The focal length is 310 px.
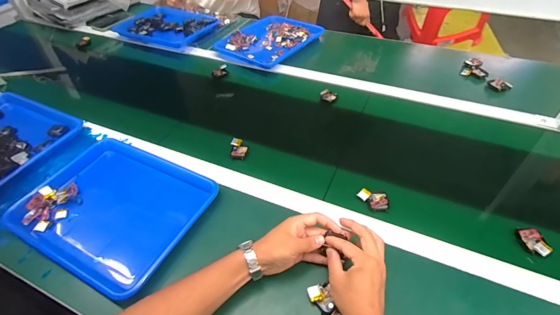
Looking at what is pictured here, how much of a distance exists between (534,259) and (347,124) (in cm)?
46.0

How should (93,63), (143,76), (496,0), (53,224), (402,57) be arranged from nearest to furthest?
(496,0), (53,224), (402,57), (93,63), (143,76)

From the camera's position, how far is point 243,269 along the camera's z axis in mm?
436

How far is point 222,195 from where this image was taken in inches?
22.66

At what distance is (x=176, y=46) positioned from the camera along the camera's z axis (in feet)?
3.23

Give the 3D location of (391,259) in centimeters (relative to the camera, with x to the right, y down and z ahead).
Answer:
(18.1, 16.5, 48.7)

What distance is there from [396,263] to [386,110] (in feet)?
1.34

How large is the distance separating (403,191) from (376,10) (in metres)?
1.09

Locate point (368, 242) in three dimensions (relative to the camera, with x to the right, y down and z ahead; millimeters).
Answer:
(127, 122, 433)

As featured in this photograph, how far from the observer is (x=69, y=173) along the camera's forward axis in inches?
24.75

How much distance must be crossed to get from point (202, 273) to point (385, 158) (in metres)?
0.53

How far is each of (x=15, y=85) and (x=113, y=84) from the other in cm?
50.5

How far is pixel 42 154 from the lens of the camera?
66.1cm

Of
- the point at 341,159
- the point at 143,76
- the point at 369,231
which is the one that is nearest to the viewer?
the point at 369,231

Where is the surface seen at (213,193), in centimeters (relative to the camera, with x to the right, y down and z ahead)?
(-12.3, 6.7, 56.6)

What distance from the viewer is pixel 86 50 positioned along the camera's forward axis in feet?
4.12

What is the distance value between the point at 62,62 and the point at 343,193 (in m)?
1.37

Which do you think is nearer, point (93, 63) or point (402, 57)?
point (402, 57)

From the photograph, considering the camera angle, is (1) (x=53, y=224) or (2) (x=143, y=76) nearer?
(1) (x=53, y=224)

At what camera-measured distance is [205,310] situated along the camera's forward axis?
41.7cm

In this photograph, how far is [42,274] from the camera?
1.640 feet

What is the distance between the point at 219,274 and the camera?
42.9 centimetres
